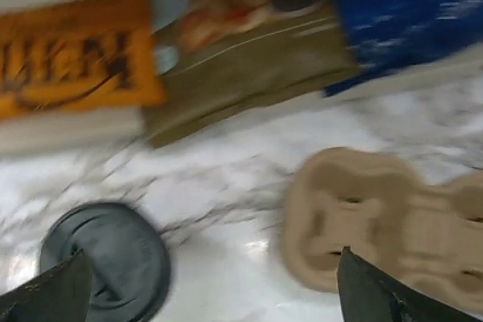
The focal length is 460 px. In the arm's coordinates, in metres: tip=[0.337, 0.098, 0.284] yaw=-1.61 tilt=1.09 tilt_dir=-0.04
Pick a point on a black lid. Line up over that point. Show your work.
Black lid: pixel (126, 250)
Spot straight below the gripper: (229, 293)
Offset right in the image: about -0.064 m
Offset up in the image: about 0.025 m
Image right, in the arm's axes = (cos(yaw), sin(yaw)) = (cos(-1.61), sin(-1.61)) = (-0.039, -0.999)
Image up, in the arm's axes = (-sin(yaw), cos(yaw)) = (0.999, -0.039)
Move = offset right * image right + offset up * image up = -0.064 * (-0.039, -0.999) + 0.025 * (0.999, -0.039) = (0.027, 0.063) m
Goal = tip + move = (0.337, 0.098) + (0.027, 0.063) = (0.364, 0.161) m
Distance to move = sqrt(0.027^2 + 0.063^2) = 0.069 m
Lined up before moving (within 0.02 m)? 0.069 >= 0.02, so no
